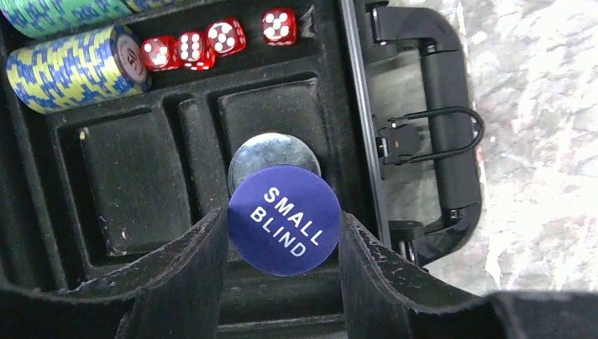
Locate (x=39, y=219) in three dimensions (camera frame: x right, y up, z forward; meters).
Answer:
(-0.160, -0.030, 0.221)

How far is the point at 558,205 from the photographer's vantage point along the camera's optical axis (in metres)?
0.219

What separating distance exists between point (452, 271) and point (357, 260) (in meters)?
0.167

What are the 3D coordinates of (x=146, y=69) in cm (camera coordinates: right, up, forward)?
(-9.4, 6.2, 22.5)

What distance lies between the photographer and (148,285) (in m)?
0.072

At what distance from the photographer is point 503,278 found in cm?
22.8

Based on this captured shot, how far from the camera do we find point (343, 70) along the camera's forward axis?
18.5 cm

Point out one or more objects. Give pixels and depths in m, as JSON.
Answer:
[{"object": "glossy blue disc", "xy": [284, 219], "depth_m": 0.149}, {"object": "matt black plastic case", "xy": [134, 182], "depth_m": 0.245}]

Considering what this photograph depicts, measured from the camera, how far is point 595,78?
0.684ft

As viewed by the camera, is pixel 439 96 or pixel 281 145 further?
pixel 281 145

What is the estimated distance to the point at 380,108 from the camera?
22.6 cm

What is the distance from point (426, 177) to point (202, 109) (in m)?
0.144

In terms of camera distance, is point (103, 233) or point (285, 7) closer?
point (285, 7)

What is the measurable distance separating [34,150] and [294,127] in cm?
15.8

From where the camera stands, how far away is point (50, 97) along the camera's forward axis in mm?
209

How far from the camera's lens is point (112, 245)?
9.95 inches

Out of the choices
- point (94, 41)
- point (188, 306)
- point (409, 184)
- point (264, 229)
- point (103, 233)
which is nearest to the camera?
point (188, 306)

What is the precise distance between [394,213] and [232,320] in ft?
0.407
